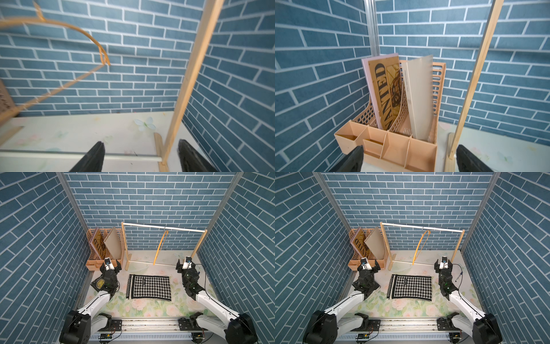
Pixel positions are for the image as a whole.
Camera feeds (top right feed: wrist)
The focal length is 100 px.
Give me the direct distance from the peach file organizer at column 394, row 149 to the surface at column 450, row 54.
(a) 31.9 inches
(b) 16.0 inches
b
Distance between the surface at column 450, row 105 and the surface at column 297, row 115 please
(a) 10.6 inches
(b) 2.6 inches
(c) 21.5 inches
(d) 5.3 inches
c
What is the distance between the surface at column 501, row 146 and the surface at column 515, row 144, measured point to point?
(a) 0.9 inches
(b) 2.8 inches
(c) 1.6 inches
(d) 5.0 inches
b
